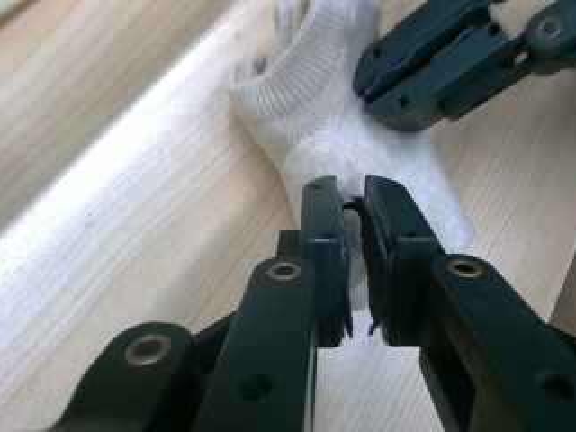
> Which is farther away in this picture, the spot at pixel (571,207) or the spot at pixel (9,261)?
spot at pixel (571,207)
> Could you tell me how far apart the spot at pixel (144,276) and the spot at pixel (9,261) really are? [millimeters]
36
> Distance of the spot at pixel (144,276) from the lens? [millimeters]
121
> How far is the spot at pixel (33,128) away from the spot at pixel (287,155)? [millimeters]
80
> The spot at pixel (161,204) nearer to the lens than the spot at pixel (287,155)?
No
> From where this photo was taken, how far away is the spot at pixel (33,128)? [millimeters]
125
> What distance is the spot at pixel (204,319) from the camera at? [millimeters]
121
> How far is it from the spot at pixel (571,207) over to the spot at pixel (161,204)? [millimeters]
164
